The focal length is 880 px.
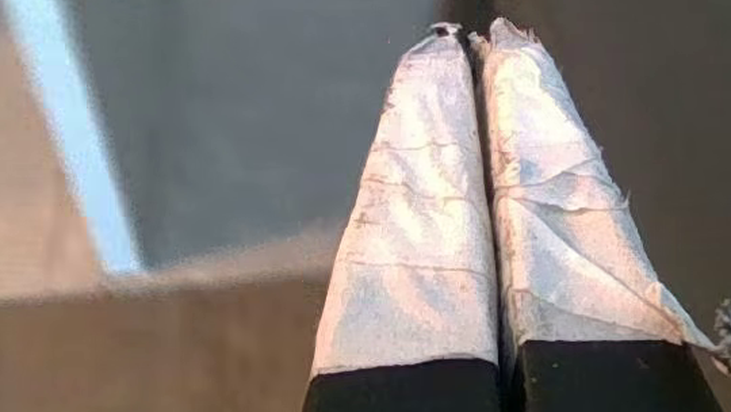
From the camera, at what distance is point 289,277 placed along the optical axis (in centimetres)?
101.1

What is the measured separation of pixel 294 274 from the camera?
1013mm

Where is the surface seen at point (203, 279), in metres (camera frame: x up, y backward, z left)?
(-0.080, -1.005, 0.179)

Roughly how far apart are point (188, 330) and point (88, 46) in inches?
13.32

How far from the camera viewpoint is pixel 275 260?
1023mm

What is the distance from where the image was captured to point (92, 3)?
790mm

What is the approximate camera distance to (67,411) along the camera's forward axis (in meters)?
0.91

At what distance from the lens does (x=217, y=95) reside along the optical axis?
3.833 feet

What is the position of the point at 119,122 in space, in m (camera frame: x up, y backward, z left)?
(0.087, -0.905, 0.250)

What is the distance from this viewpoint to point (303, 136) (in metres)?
1.13

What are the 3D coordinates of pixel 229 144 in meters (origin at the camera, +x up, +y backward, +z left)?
(0.081, -1.122, 0.170)

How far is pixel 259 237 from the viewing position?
1041 millimetres

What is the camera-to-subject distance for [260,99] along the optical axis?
116.8cm
